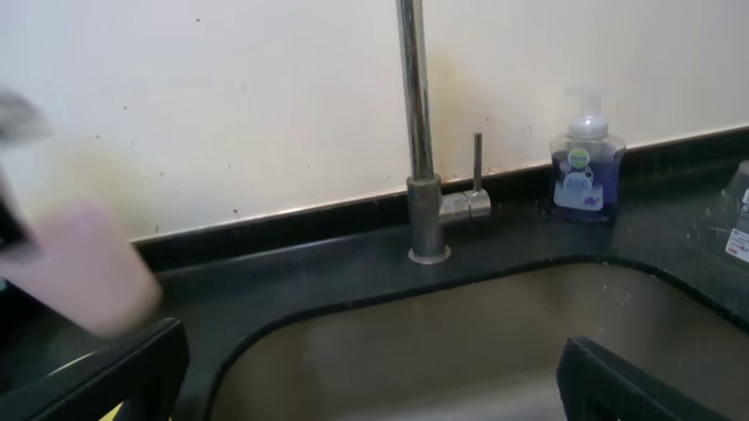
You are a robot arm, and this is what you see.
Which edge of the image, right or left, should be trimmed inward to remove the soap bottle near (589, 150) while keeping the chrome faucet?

Right.

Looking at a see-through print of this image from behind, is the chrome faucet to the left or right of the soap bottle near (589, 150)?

Right.

